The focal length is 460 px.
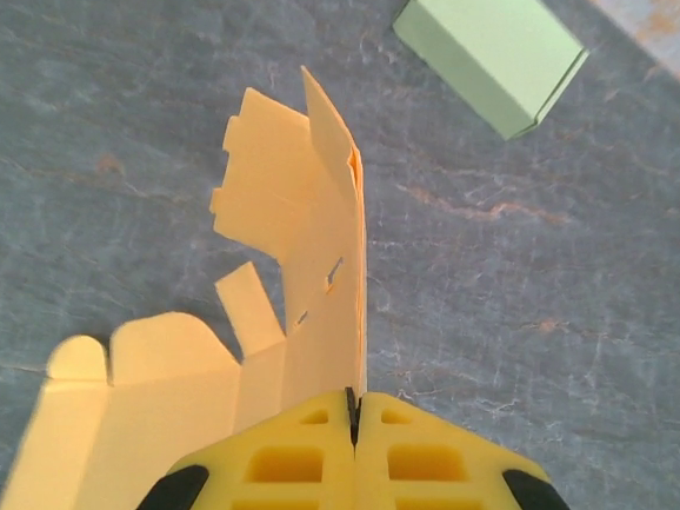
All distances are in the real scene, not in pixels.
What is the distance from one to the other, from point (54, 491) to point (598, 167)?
1.703ft

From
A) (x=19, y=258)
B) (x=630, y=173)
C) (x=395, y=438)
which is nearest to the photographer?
(x=395, y=438)

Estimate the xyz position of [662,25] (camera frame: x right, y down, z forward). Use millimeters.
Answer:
(345, -245, 479)

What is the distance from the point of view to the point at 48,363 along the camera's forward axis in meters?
0.297

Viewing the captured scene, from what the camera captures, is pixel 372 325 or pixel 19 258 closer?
pixel 19 258

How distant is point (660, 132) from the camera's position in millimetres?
491

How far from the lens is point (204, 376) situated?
317 mm

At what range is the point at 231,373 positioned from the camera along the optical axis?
324 millimetres

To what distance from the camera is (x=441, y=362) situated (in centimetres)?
37.8

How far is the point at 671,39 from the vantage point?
486 millimetres

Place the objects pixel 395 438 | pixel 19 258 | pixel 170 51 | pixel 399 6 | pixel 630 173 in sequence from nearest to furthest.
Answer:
1. pixel 395 438
2. pixel 19 258
3. pixel 170 51
4. pixel 399 6
5. pixel 630 173

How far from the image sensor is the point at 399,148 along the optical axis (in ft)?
1.288

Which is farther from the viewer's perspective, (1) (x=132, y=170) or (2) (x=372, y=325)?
(2) (x=372, y=325)

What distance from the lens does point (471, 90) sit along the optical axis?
0.405m

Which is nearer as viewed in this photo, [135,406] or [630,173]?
[135,406]

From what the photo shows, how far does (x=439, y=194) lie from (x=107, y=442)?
1.003ft

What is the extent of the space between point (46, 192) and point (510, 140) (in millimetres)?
381

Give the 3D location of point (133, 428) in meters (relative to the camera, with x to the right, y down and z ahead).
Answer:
(-0.132, 0.110, 0.298)

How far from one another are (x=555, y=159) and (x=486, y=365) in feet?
0.693

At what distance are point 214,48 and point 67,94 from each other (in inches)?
4.34

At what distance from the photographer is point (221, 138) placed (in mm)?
349

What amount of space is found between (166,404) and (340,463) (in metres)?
0.276

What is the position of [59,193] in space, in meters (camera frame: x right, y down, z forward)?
(-0.189, -0.041, 0.312)
